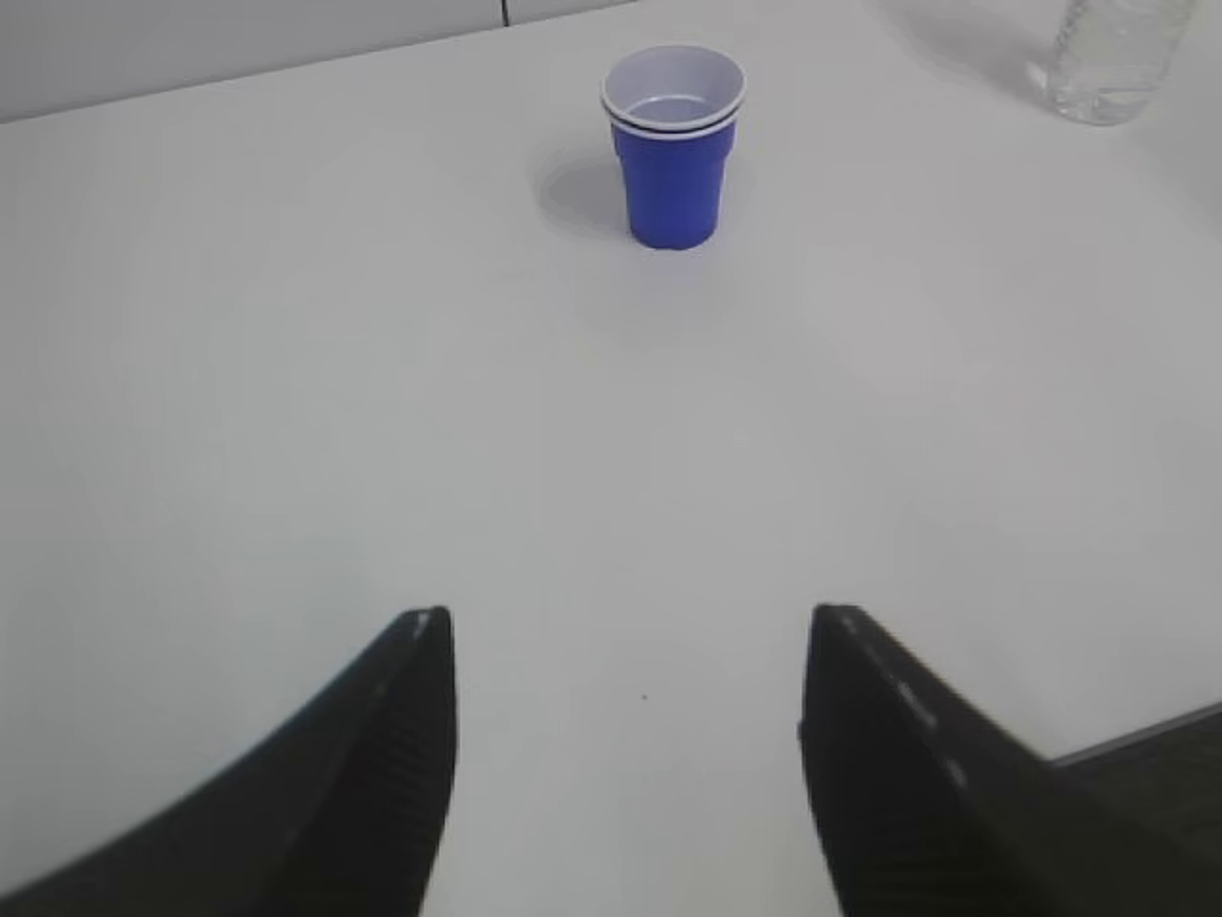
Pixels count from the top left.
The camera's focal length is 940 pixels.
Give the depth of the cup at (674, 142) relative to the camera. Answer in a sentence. The distance between the lens and the cup at (674, 142) is 17.9 inches.
